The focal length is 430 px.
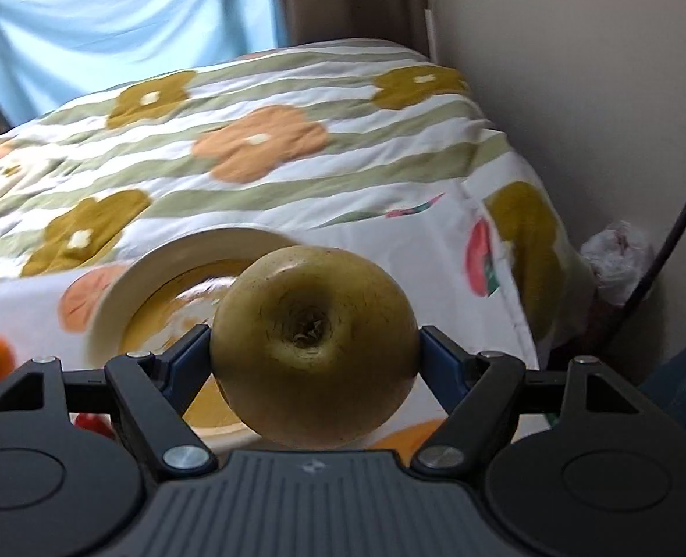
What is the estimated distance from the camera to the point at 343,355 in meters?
0.11

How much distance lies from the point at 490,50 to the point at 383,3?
0.49 metres

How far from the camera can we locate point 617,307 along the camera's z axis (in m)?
0.67

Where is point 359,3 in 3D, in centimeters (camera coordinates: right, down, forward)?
(6.9, -90.8, 123.7)

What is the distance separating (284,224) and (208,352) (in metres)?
0.57

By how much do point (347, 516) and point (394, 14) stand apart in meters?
1.54

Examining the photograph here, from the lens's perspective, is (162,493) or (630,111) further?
(630,111)

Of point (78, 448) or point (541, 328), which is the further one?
point (541, 328)

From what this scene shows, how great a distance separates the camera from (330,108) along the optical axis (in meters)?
0.92

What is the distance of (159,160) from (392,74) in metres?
0.61

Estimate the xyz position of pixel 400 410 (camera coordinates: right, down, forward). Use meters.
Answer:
(0.039, 0.088, 0.278)

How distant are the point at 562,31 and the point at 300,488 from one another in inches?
36.36

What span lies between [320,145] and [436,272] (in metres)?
0.55

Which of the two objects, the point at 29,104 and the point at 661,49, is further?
the point at 29,104

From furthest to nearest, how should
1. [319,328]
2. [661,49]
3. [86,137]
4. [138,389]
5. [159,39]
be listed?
[159,39], [86,137], [661,49], [319,328], [138,389]

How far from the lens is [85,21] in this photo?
116.3 cm

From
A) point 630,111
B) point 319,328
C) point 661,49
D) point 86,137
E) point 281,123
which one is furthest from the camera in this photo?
point 86,137

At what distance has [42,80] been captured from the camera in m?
1.26

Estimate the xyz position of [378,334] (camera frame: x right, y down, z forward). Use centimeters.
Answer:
(0.9, 1.5, 11.4)

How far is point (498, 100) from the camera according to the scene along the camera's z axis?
1033 millimetres

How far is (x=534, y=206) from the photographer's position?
2.048ft

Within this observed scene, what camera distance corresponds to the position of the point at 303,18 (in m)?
1.24

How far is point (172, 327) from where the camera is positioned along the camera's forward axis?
12.95 inches
